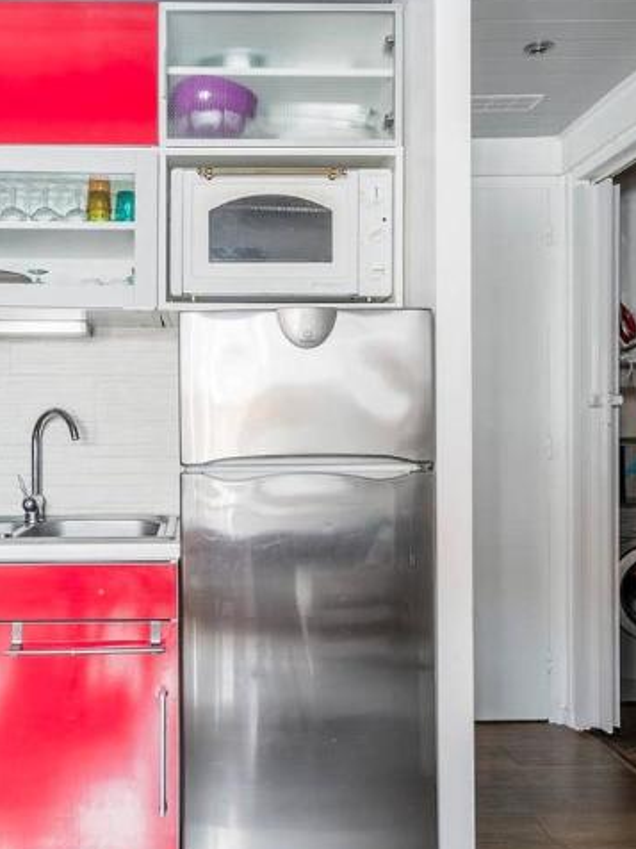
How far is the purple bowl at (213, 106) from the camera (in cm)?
253.1
